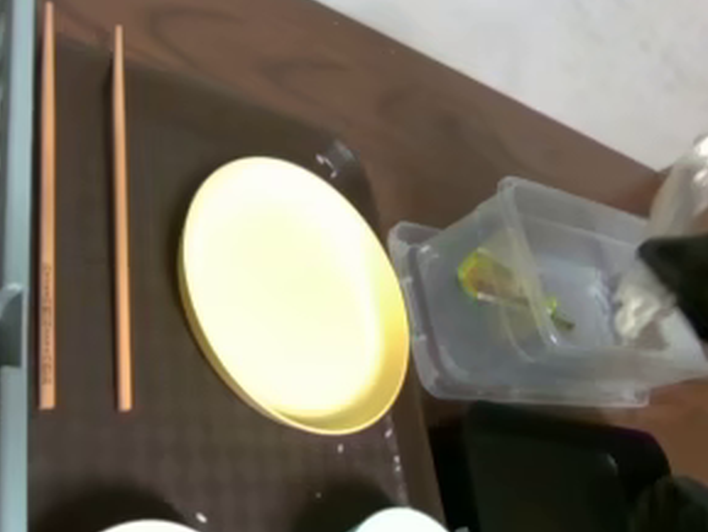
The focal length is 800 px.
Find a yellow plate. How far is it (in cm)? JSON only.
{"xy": [295, 307], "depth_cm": 51.0}
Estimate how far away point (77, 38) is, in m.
0.497
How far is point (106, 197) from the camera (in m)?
0.457
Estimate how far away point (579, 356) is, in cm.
58.3
